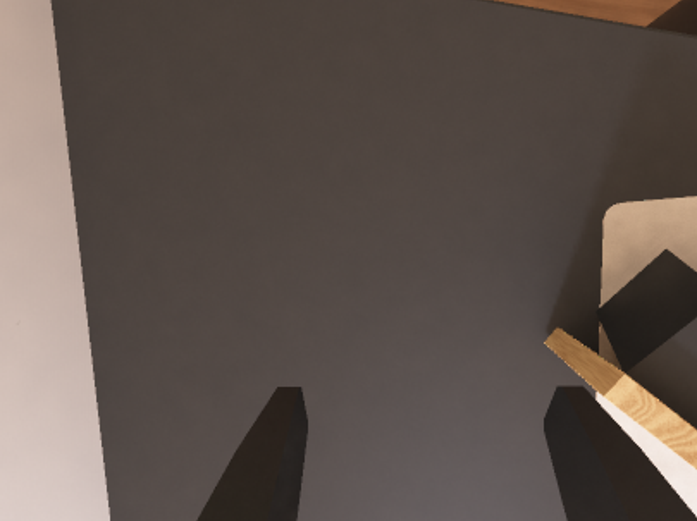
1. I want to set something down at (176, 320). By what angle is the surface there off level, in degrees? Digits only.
0
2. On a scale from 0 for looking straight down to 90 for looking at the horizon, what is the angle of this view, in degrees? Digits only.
26
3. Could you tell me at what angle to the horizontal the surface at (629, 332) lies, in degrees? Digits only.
90
